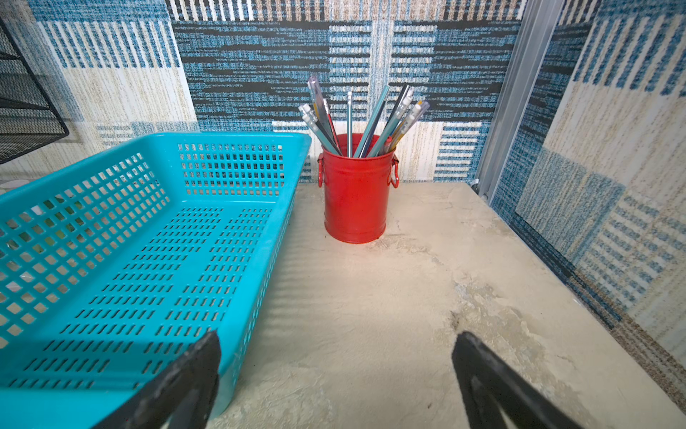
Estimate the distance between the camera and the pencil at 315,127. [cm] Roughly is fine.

27

